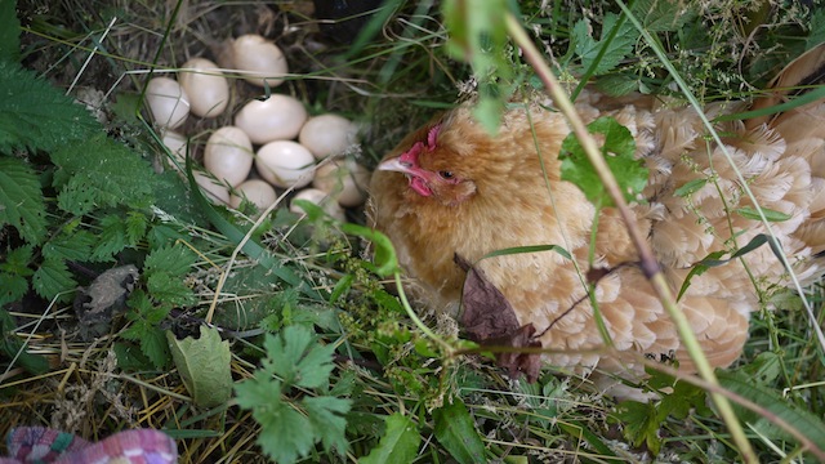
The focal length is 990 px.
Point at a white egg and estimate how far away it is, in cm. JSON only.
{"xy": [272, 119], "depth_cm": 78.7}
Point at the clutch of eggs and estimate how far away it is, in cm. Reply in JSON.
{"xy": [259, 133], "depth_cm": 79.3}
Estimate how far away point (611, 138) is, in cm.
55.6
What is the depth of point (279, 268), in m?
0.687
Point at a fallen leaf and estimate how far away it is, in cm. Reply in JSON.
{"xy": [496, 324], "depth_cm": 63.2}
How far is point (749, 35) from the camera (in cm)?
69.5
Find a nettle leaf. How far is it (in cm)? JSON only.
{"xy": [101, 175], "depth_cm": 64.3}
